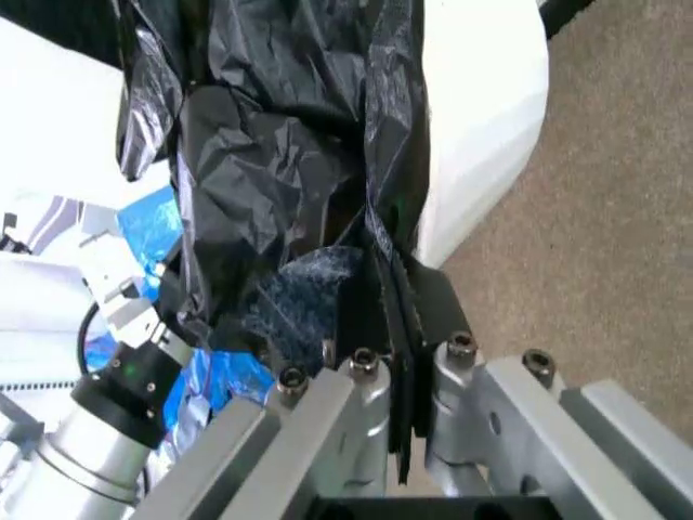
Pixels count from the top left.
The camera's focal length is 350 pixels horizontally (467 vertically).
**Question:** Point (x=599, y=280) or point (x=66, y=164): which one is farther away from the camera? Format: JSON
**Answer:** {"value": "point (x=66, y=164)"}

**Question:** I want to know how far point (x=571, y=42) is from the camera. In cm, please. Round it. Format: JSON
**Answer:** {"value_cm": 52}

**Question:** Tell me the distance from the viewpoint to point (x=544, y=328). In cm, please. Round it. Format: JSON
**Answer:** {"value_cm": 50}

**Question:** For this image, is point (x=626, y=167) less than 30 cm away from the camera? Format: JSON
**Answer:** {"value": false}

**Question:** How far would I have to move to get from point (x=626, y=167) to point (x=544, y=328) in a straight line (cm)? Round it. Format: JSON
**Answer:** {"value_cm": 19}

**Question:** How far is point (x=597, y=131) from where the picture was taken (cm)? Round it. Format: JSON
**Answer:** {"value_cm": 48}

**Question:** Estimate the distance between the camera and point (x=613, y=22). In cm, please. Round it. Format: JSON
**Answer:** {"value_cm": 47}

